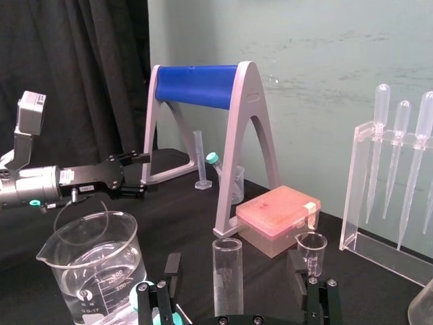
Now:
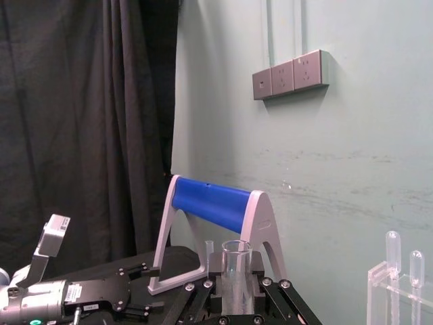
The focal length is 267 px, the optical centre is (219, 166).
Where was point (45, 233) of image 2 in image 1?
[21, 108]
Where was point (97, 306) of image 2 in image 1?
[92, 187]
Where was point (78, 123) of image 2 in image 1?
[37, 22]
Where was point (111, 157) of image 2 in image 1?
[83, 61]
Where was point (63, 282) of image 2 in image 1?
[53, 167]
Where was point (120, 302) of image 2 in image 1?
[115, 182]
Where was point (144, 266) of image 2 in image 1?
[134, 153]
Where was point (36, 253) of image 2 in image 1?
[16, 131]
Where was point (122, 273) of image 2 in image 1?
[112, 159]
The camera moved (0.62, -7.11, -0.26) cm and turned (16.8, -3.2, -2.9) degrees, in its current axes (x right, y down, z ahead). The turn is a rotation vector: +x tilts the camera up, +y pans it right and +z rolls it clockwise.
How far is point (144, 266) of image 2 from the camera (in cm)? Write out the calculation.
Match in image 1: (134, 153)
Lens distortion: small
Corrected for the turn = (134, 153) rotated by (-16.8, 3.2, 2.9) degrees = (147, 228)
Shift in y = 228 − 266 = -38 px
Pixels from centre = 228 − 166 = 62 px
Depth = (focal length × move down − pixels from centre × move ahead) / shift = (267 × (-7.11) − 62 × (-0.26)) / (-38) = (-1898.37 − (-16.12)) / (-38) = -1882.25 / (-38) = 49.5 cm
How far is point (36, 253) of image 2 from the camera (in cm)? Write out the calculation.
Match in image 1: (16, 131)
Lens distortion: small
Corrected for the turn = (16, 131) rotated by (-16.8, 3.2, 2.9) degrees = (39, 200)
Shift in y = 200 − 253 = -53 px
Pixels from centre = 200 − 166 = 34 px
Depth = (focal length × move down − pixels from centre × move ahead) / shift = (267 × (-7.11) − 34 × (-0.26)) / (-53) = (-1898.37 − (-8.84)) / (-53) = -1889.53 / (-53) = 35.7 cm
